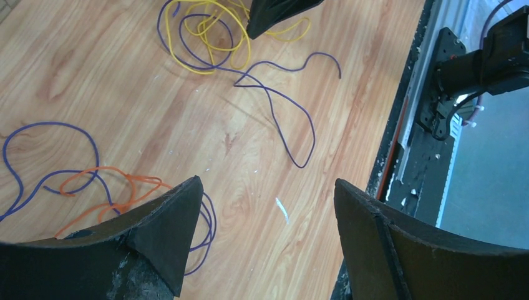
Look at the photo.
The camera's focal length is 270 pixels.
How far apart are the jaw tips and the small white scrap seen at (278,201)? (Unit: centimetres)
About 16.9 centimeters.

